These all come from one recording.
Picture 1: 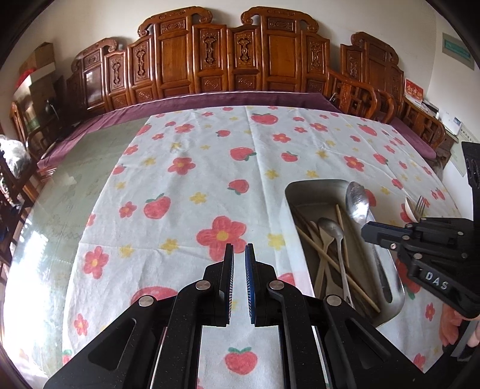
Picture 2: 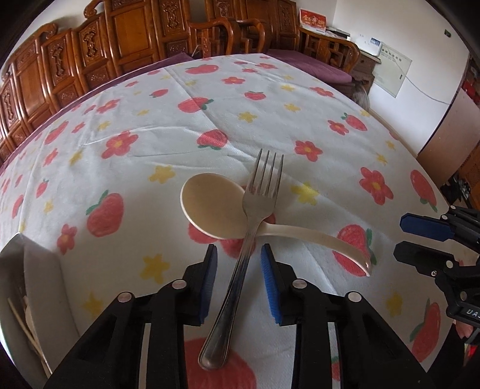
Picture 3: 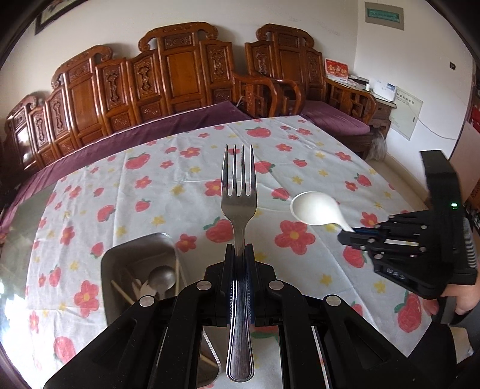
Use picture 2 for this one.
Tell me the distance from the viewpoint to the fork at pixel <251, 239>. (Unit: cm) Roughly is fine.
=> 13 cm.
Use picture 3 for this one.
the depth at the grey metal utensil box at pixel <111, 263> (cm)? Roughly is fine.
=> 22 cm.
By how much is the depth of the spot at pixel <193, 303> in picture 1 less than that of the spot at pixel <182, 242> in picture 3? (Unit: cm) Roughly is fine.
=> 23 cm.
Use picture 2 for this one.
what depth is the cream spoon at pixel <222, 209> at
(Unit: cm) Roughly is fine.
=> 14 cm.
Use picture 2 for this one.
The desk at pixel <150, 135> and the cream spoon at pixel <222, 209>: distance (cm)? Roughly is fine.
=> 15 cm.
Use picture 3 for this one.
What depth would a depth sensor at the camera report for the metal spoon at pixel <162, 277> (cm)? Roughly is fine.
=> 24 cm.
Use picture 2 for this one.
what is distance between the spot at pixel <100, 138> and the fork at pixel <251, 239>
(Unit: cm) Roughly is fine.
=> 26 cm.
